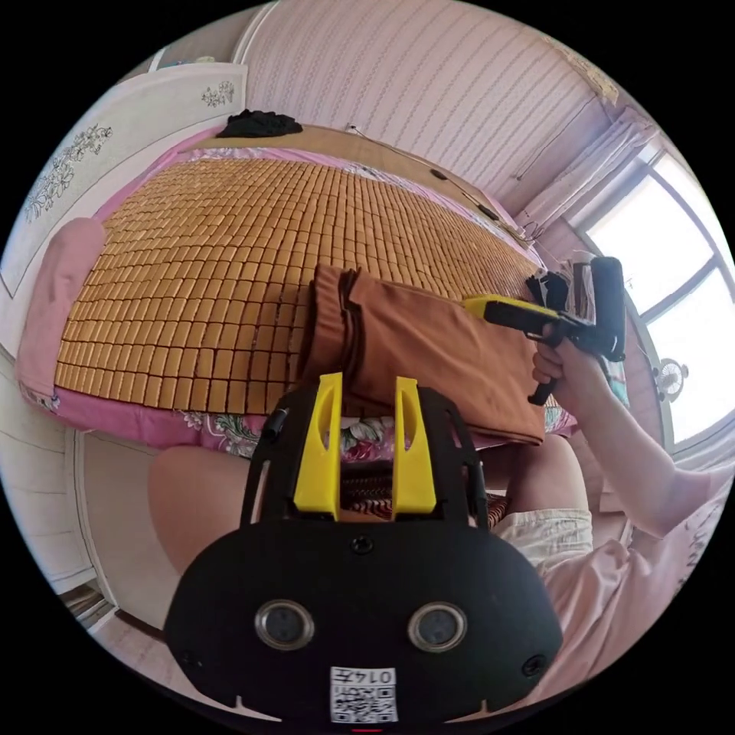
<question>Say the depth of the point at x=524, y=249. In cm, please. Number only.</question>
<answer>100.0</answer>
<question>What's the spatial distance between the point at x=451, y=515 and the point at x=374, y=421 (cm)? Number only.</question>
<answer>22.3</answer>
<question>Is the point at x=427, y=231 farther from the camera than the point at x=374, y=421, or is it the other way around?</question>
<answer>point at x=427, y=231</answer>
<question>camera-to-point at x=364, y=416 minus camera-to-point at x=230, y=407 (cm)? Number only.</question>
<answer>5.5</answer>
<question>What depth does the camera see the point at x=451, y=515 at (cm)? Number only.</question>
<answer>5.6</answer>
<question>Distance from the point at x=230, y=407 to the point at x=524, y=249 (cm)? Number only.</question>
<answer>160.8</answer>
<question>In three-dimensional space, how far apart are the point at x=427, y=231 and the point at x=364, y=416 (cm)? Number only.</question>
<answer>59.5</answer>
